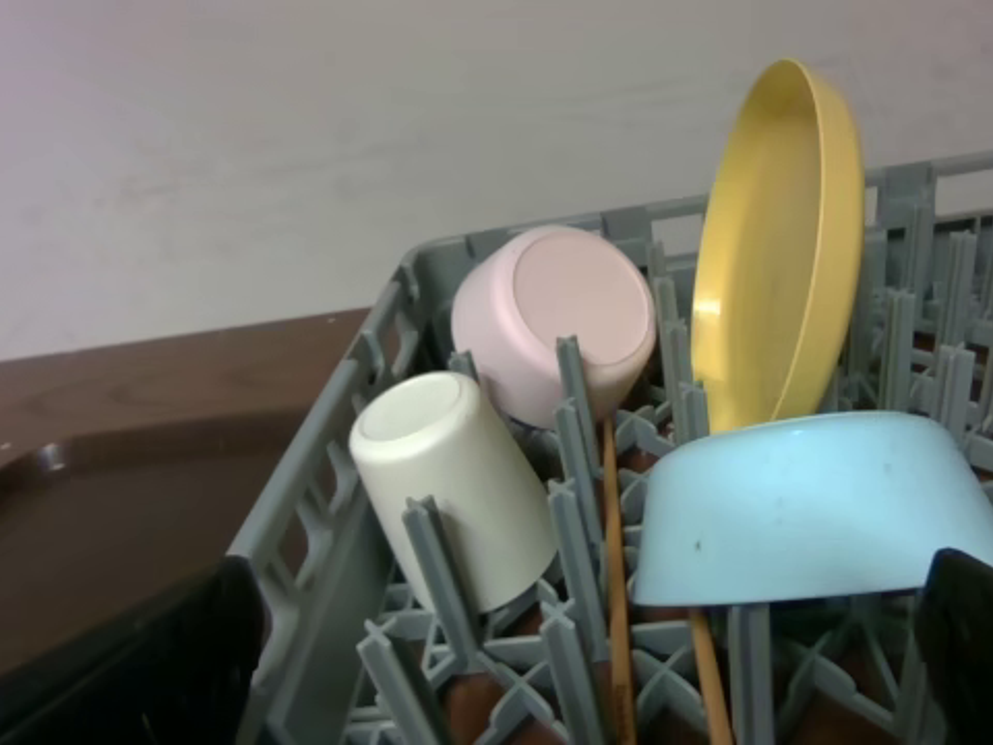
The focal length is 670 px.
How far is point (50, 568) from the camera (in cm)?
38.6
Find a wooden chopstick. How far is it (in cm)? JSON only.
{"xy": [621, 663], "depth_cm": 24.9}
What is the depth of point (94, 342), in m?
0.662
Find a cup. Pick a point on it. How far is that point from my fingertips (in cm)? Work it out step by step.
Where the fingertips would meet: at (575, 615), depth ≈ 9.5 cm
Cup: at (433, 448), depth ≈ 25.1 cm
Ahead = object depth - fingertip depth = 25.1 - 9.5 = 15.6 cm
Right of the fingertips ≈ -5.3 cm
Down from the fingertips ≈ -0.5 cm
Distance = sqrt(ahead^2 + right^2 + down^2) = sqrt(15.6^2 + (-5.3)^2 + (-0.5)^2) = 16.5 cm
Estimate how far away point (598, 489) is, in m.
0.355
